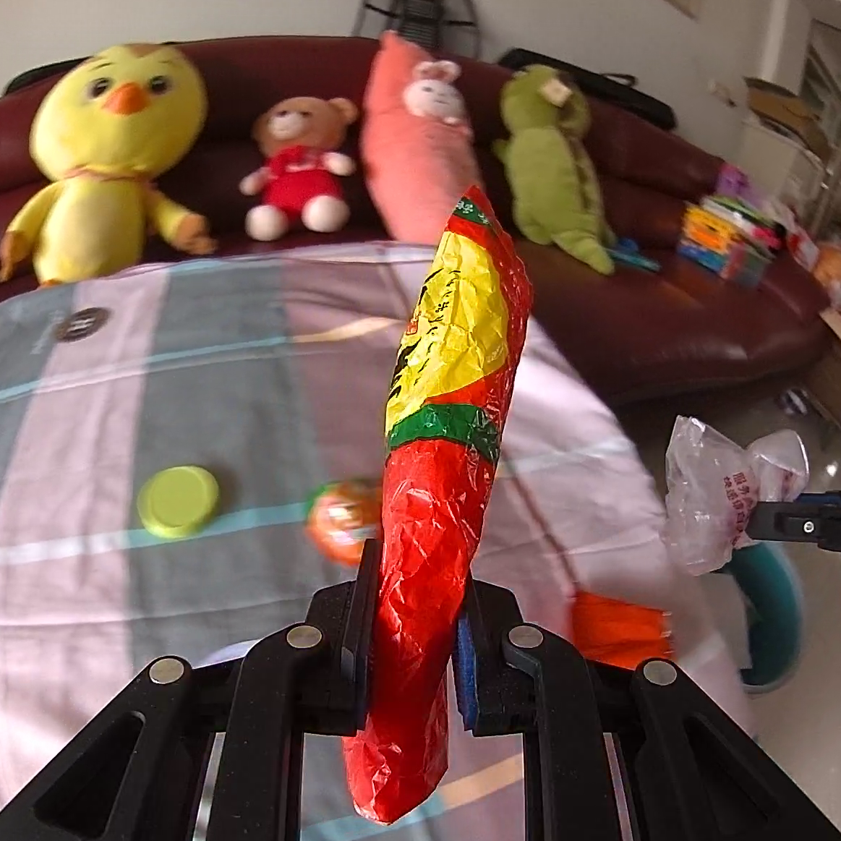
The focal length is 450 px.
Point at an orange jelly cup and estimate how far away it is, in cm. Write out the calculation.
Pixel: (342, 521)
Opposite edges: (340, 563), (345, 481)
Size in pixels = sqrt((345 - 340)^2 + (563 - 481)^2) = 82 px
Physical size: about 5.5 cm
Depth = focal length * physical size / size in pixels = 450 * 5.5 / 82 = 30.2 cm
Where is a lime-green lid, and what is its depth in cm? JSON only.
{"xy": [179, 502], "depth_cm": 28.2}
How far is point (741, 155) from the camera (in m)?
1.41
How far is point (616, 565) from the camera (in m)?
0.30
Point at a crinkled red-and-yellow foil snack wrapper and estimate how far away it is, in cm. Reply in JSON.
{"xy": [448, 479], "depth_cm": 9.4}
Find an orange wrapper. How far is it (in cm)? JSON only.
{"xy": [617, 625], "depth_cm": 23.3}
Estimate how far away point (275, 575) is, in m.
0.27
